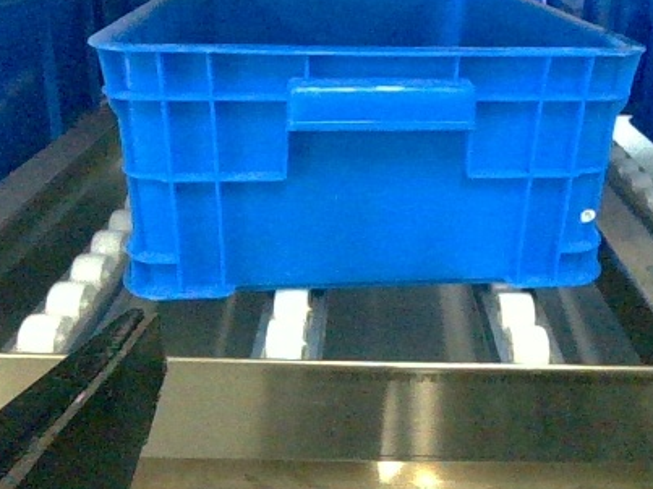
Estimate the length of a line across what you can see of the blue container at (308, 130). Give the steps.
Physical size: about 29.2 cm
Edge pixels: (122, 137), (613, 120)
Size in the image = sqrt((613 - 122)^2 + (137 - 120)^2) = 491 px
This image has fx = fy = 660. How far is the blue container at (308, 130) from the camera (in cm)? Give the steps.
Distance from the camera = focal length * physical size / size in the image = 660 * 29.2 / 491 = 39.3 cm
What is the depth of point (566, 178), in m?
0.406
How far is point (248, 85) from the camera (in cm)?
36.0
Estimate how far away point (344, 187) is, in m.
0.395
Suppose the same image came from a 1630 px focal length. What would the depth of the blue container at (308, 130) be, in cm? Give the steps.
Distance from the camera = focal length * physical size / size in the image = 1630 * 29.2 / 491 = 96.9 cm
